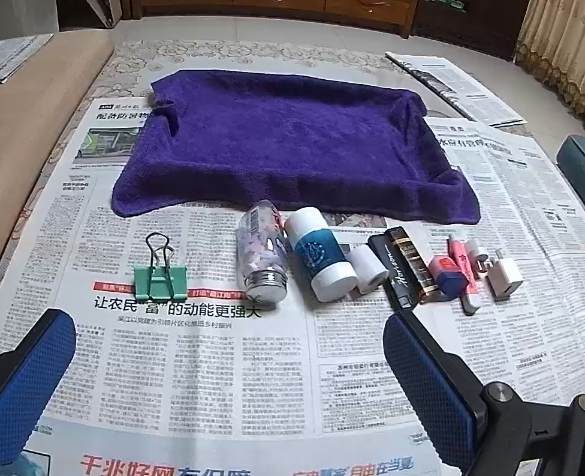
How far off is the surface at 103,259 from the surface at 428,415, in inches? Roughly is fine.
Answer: Estimated: 11 in.
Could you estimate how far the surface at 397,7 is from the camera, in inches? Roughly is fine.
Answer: It's roughly 76 in from the lens.
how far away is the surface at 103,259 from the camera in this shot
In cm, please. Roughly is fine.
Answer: Estimated at 28 cm.
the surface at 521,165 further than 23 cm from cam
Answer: Yep
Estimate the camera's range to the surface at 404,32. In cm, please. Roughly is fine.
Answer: The camera is 205 cm from the surface at 404,32.
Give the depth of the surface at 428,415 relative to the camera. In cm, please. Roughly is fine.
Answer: Roughly 8 cm.
